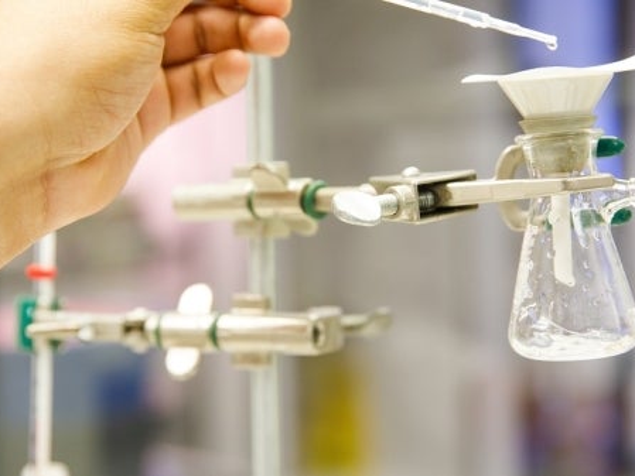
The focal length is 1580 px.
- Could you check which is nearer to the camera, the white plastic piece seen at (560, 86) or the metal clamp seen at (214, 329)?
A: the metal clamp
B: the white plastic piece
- B
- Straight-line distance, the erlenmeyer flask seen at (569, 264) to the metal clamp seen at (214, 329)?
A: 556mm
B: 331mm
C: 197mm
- C
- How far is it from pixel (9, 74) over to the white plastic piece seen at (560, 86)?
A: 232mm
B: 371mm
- A
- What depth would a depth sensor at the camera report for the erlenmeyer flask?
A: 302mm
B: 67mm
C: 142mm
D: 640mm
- D
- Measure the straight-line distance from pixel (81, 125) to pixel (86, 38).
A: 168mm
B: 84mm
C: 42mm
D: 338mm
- C
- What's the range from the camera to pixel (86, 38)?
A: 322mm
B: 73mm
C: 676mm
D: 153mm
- C
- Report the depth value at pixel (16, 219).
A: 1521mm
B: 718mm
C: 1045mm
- B
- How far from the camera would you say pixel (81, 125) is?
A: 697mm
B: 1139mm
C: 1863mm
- A
